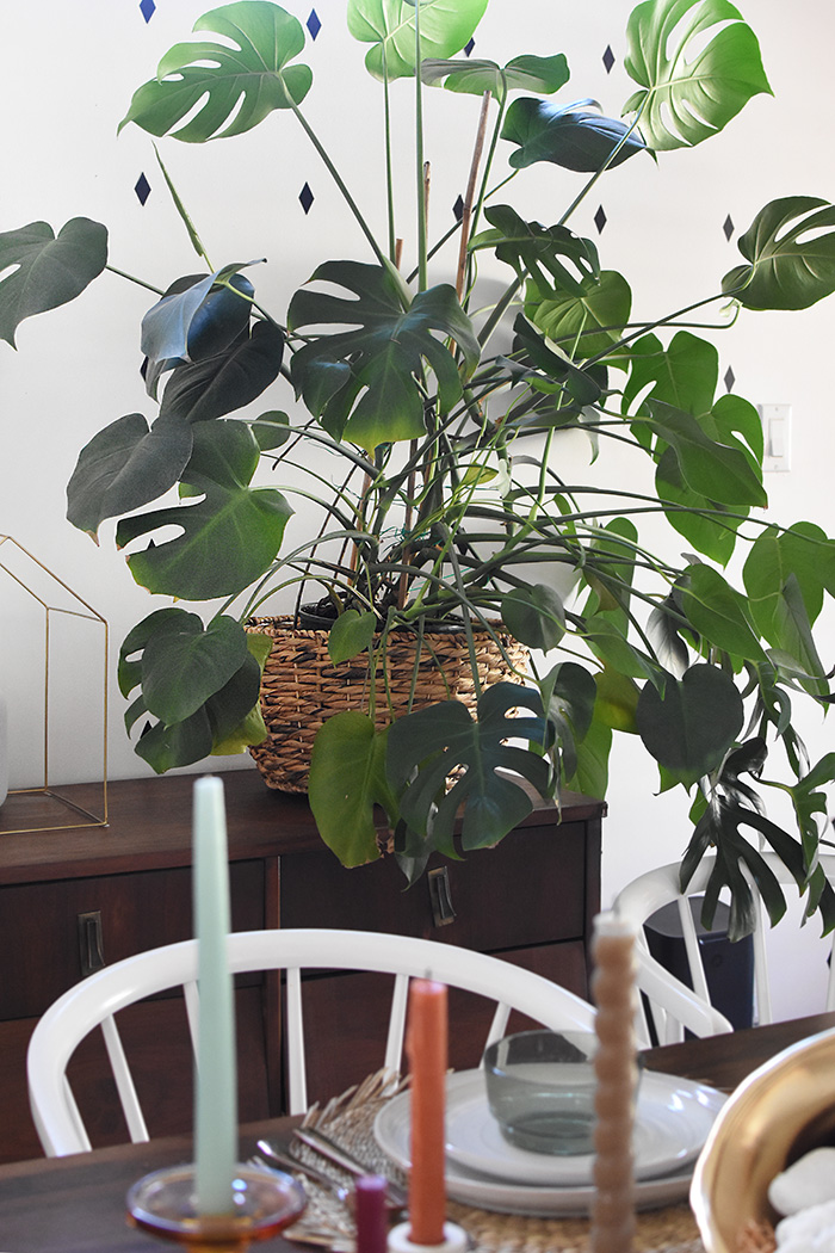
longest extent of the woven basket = 0.4 meters
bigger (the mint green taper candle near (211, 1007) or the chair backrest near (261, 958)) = the chair backrest
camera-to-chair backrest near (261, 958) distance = 1.9 meters
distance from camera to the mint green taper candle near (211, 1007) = 1.0 meters
